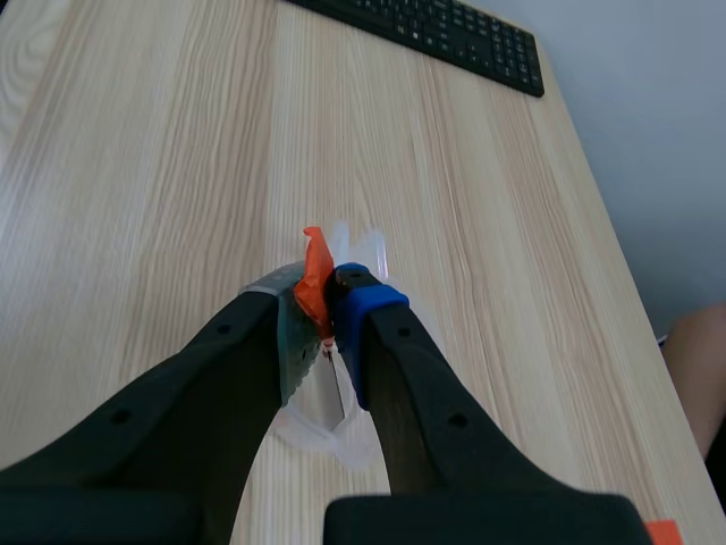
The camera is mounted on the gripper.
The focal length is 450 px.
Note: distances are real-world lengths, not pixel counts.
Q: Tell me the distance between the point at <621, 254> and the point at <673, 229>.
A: approximately 305 mm
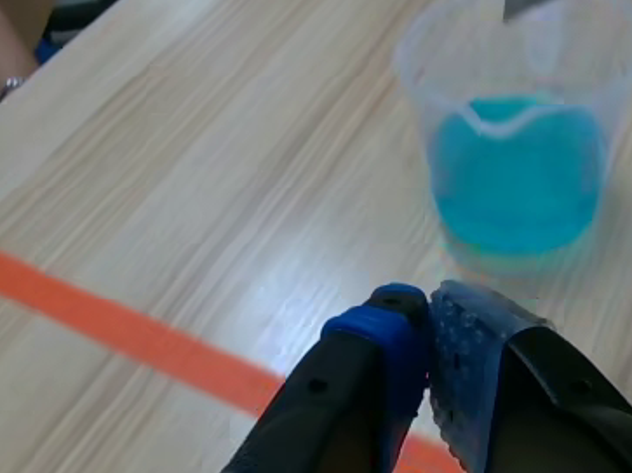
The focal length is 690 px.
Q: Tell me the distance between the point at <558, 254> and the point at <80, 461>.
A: approximately 218 mm
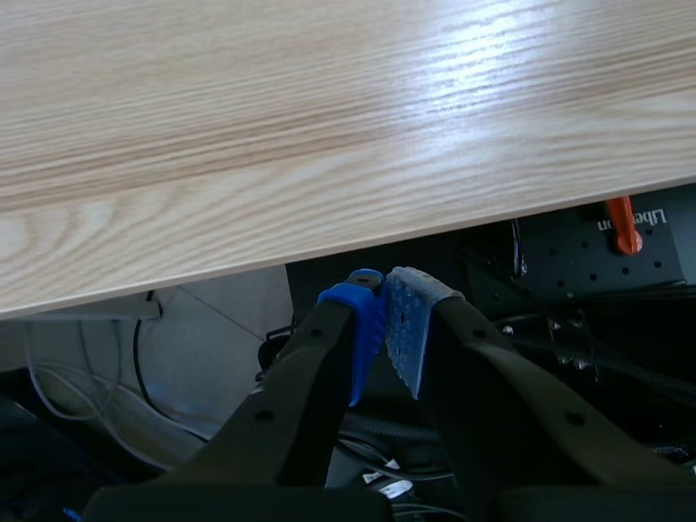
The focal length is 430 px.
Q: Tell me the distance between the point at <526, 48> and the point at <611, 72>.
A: approximately 34 mm
